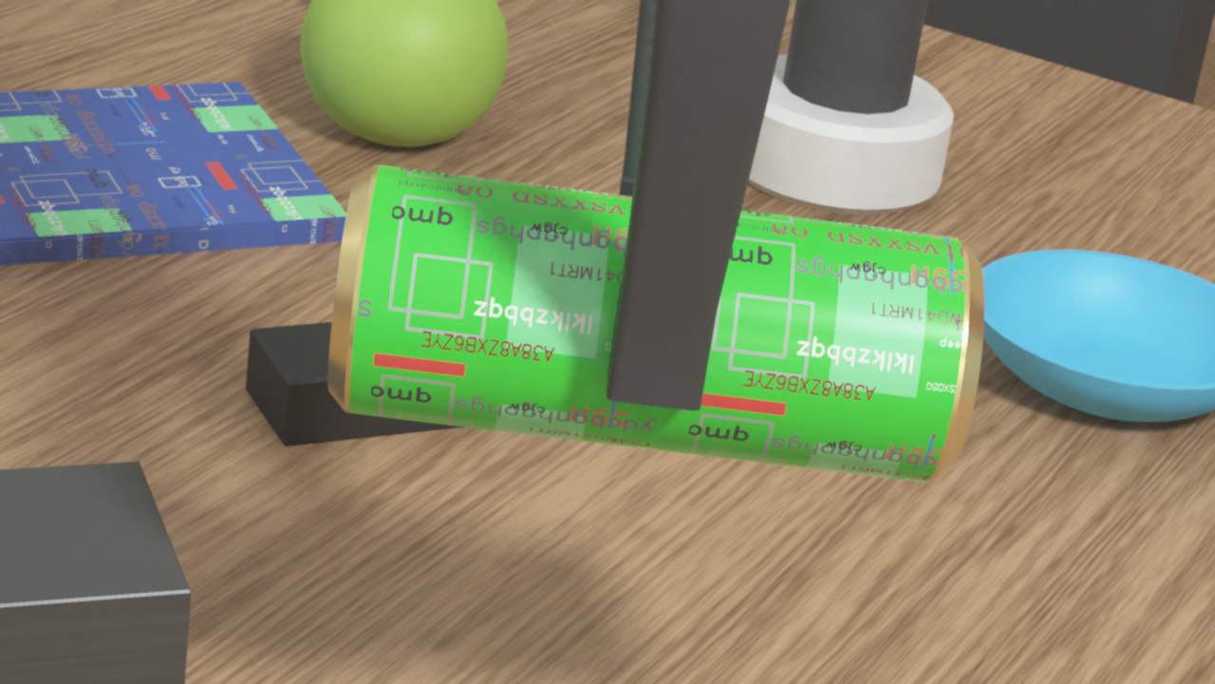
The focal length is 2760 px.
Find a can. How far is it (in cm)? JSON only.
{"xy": [541, 314], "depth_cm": 56.4}
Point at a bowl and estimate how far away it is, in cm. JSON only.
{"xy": [1105, 332], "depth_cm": 95.3}
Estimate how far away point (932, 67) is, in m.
1.187
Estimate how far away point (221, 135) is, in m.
1.000
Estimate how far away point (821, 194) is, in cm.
102.5
